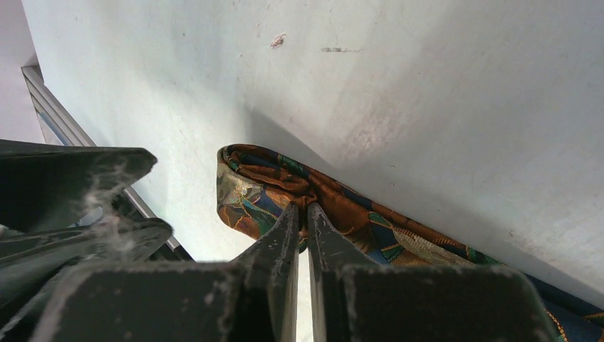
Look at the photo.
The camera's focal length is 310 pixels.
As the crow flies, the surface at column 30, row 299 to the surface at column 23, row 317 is 1.1 cm.
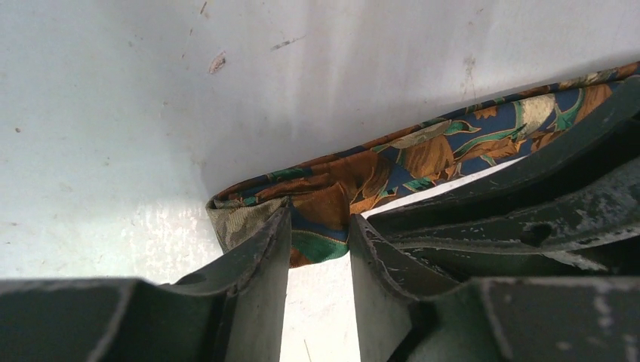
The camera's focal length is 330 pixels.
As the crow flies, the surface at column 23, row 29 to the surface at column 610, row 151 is 19.3 cm.
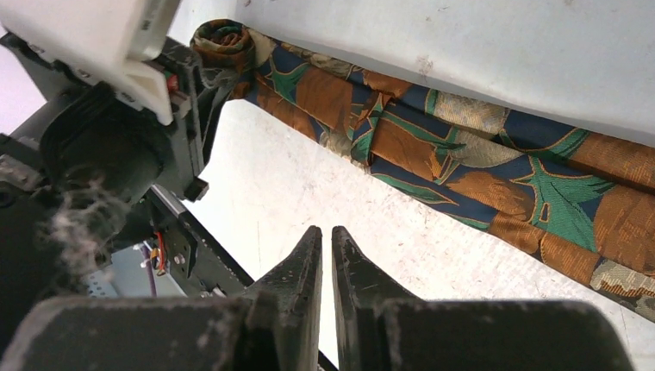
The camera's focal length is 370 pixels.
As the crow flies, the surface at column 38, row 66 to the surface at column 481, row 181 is 20.6 cm.
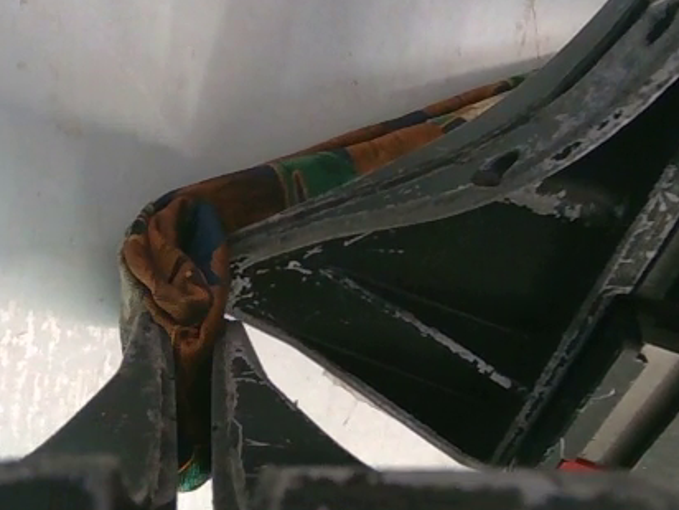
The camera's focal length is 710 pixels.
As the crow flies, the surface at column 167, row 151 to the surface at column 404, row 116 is 8.5 cm.
